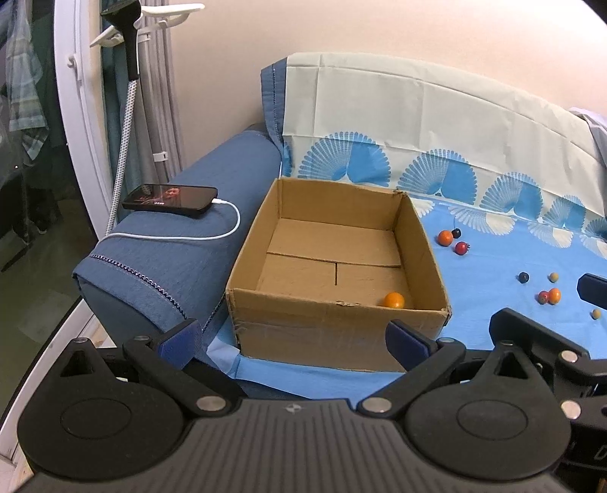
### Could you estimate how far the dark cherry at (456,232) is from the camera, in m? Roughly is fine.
Approximately 0.64 m.

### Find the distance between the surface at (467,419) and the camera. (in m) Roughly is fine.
Roughly 0.05 m from the viewpoint.

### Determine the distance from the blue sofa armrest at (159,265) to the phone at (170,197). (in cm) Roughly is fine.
About 15 cm.

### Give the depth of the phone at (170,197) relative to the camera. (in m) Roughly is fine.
Roughly 0.42 m.

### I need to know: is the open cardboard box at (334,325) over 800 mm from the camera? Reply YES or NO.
NO

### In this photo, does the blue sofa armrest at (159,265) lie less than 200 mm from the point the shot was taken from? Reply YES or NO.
NO

